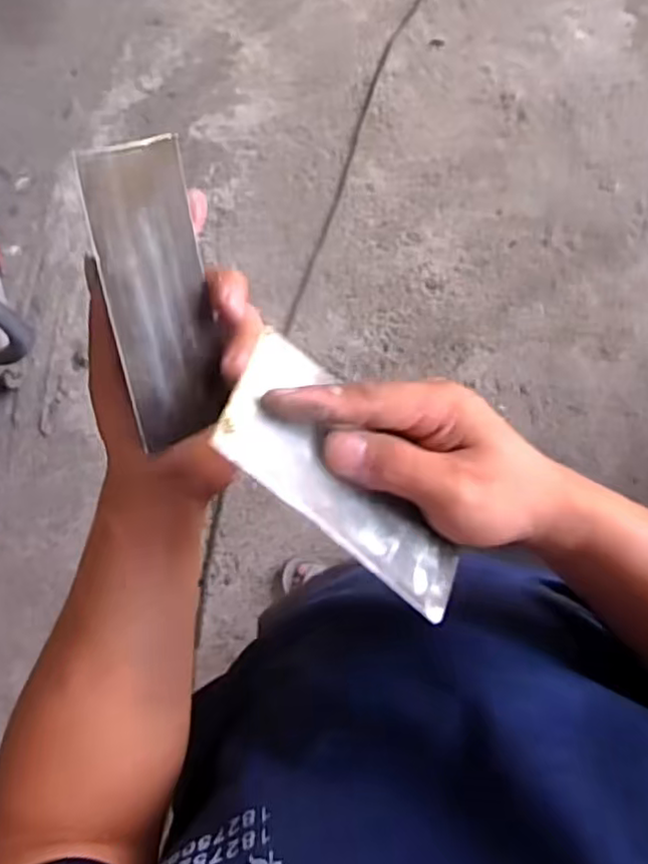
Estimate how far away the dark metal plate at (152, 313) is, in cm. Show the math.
Opposite edges: (121, 144), (186, 438)
Actual size ≈ 14.1 cm
Size in pixels = √((186 − 121)² + (438 − 144)²) = 301 px
Focal length ≈ 690 px
Depth = focal length × actual size ÷ size in pixels = 690 × 14.1 ÷ 301 = 32.3 cm
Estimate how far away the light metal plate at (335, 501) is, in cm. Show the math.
Opposite edges: (236, 385), (458, 562)
Actual size ≈ 12.8 cm
Size in pixels = √((458 − 236)² + (562 − 385)²) = 284 px
Depth = focal length × actual size ÷ size in pixels = 690 × 12.8 ÷ 284 = 31.1 cm
